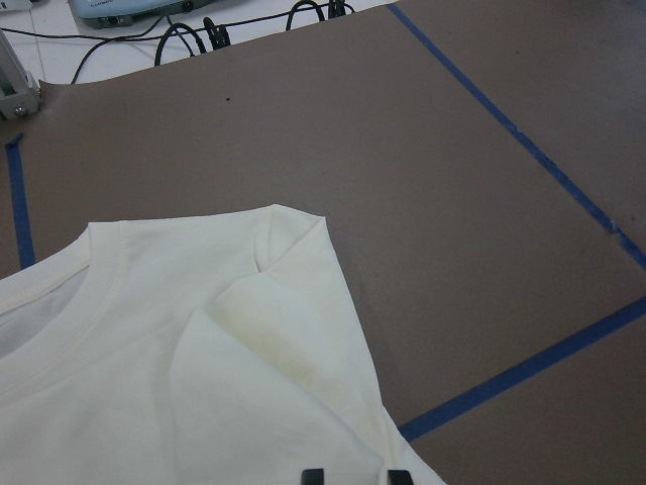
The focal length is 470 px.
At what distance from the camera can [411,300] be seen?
1.040 feet

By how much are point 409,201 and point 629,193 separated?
0.18 metres

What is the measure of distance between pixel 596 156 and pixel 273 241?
0.28 metres

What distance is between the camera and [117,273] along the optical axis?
1.070ft

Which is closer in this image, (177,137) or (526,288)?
(526,288)

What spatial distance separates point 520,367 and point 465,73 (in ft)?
0.97

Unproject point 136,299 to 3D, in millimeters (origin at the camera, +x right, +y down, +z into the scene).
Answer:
(-125, 37, 315)

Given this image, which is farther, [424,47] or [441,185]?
[424,47]

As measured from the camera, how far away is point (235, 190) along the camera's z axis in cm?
37.2

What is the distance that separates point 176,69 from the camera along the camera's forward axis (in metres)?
0.46

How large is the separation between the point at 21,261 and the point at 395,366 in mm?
270

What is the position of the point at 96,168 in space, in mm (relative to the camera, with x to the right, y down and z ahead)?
(-186, -63, 384)

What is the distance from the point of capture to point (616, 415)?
0.897 ft

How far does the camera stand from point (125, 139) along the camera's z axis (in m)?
0.40

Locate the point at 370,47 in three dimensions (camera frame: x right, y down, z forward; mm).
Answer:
(49, -202, 482)

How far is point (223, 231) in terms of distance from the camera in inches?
13.69

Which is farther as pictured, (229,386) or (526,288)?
(526,288)

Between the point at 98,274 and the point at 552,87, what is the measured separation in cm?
42.9

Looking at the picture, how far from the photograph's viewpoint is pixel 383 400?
27.9 cm

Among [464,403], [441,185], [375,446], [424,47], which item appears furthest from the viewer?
[424,47]

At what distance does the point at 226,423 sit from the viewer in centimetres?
26.0

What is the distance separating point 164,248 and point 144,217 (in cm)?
3.5

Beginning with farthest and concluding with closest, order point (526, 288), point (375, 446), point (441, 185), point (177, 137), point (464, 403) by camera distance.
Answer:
point (177, 137) → point (441, 185) → point (526, 288) → point (464, 403) → point (375, 446)
